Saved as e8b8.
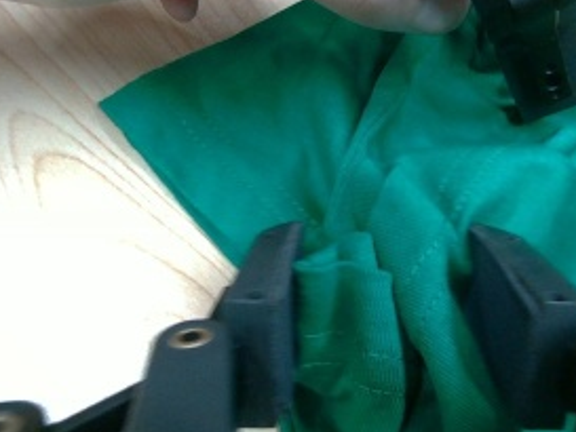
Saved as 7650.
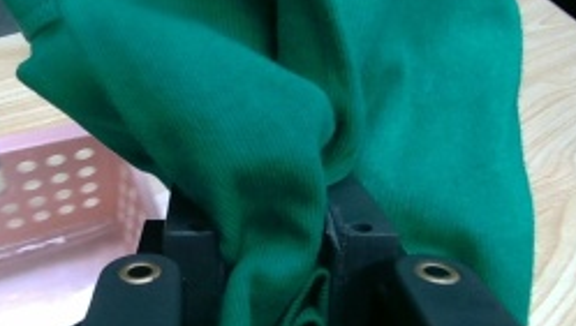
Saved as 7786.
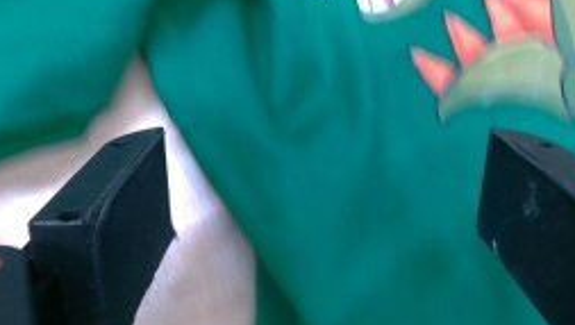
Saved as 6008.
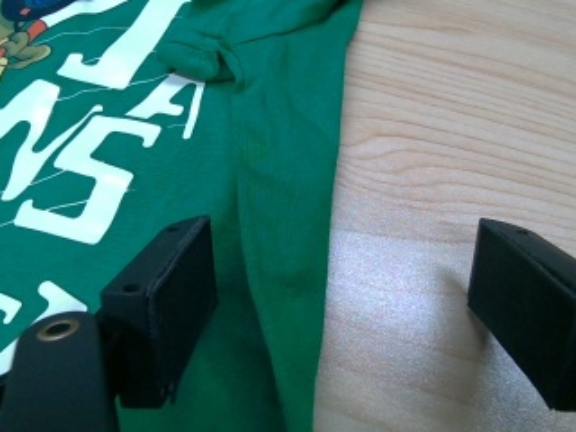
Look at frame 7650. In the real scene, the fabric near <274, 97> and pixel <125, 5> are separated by 32 millimetres, point to point.
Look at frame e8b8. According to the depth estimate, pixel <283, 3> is 162 millimetres from the camera.
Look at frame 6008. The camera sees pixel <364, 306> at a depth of 101 millimetres.
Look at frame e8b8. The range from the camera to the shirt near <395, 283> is 87 millimetres.
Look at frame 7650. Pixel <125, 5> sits 88 millimetres from the camera.
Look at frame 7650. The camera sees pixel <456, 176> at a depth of 110 millimetres.
